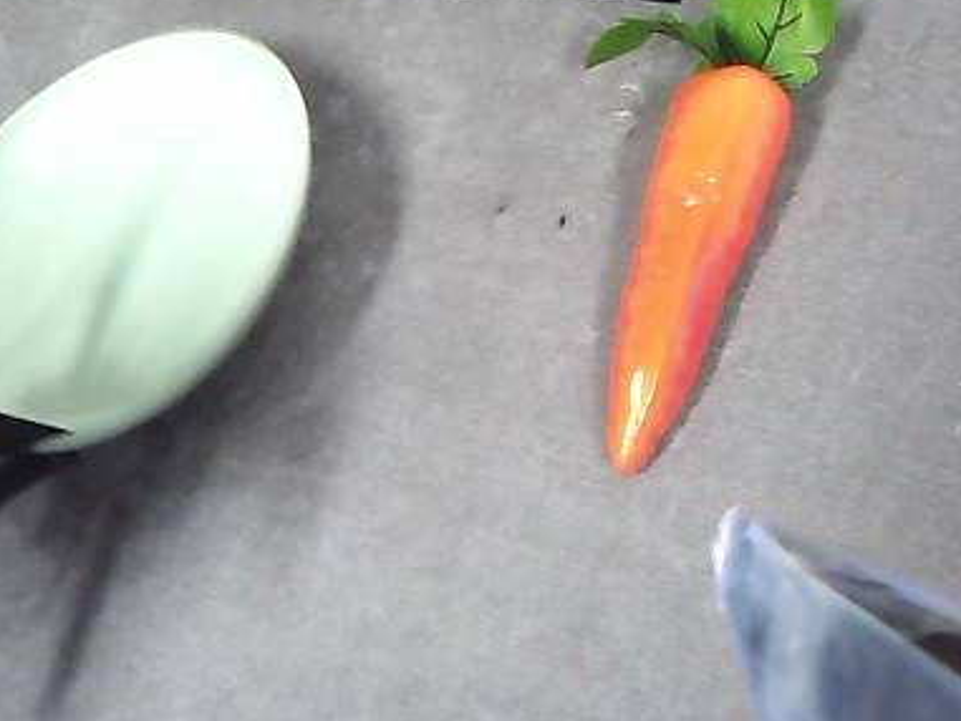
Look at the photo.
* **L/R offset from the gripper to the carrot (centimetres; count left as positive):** -12.6
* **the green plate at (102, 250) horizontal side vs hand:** left
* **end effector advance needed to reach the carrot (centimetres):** 25.1
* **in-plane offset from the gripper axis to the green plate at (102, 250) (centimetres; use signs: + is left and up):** 10.0, -7.5
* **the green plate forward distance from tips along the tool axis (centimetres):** 34.8
